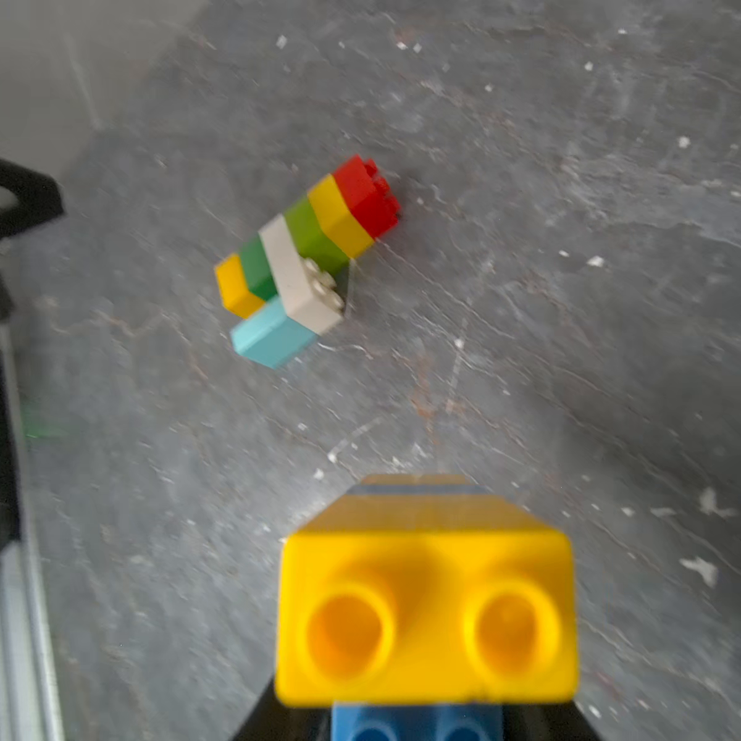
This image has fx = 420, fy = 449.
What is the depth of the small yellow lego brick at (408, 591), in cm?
5.6
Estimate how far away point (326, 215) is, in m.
0.238
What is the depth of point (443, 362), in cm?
22.3
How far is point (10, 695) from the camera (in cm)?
27.4
